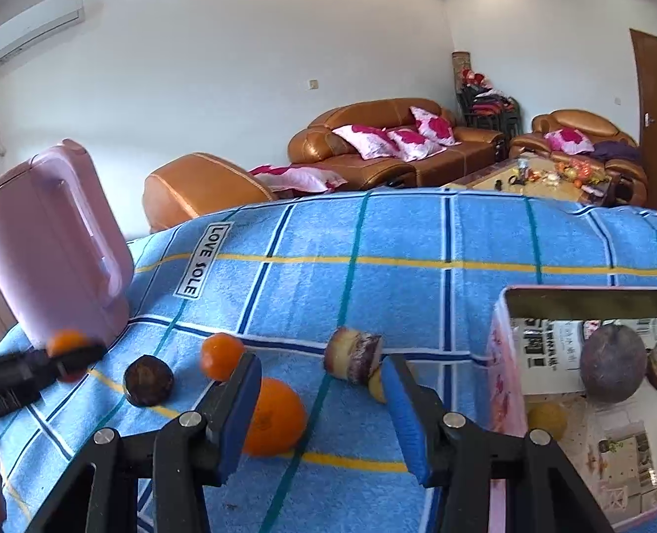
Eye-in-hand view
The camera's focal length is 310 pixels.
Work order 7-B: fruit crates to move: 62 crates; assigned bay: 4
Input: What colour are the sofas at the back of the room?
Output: Brown
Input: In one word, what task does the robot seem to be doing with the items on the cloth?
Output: Sorting
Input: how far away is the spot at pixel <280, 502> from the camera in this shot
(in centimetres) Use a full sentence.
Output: Judging by eye, the spot at pixel <280, 502> is 11.8 centimeters from the camera.
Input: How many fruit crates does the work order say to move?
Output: The work order says to move 62 crates.
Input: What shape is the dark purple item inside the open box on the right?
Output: Round, slightly oval
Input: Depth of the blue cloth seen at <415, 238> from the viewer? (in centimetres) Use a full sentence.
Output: The depth of the blue cloth seen at <415, 238> is 24.7 centimeters.
